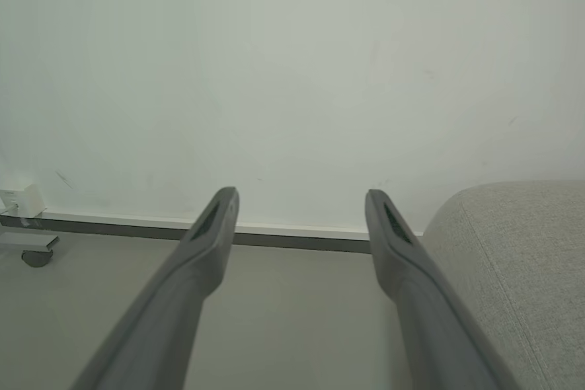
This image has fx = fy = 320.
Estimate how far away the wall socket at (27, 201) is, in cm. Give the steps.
Actual span ≈ 9.5 cm
Opposite edges: (4, 205), (41, 199)
Apparent span = √((41 − 4)² + (205 − 199)²) = 37 px
Distance = focal length × actual span / apparent span = 320 × 9.5 / 37 = 82.2 cm
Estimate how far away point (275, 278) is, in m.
0.74
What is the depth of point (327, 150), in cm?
68.8
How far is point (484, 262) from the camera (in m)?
0.33
